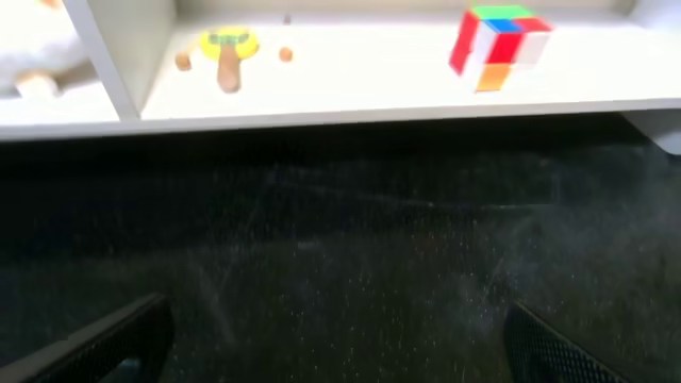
The puzzle cube, left of the hand or right of it?

right

Would the puzzle cube remain out ahead of the end effector after it moves 6.4 inches forward? Write 1 for yes and 0 for no.

1

need the TCP aimed at the puzzle cube, camera frame up or down?

up

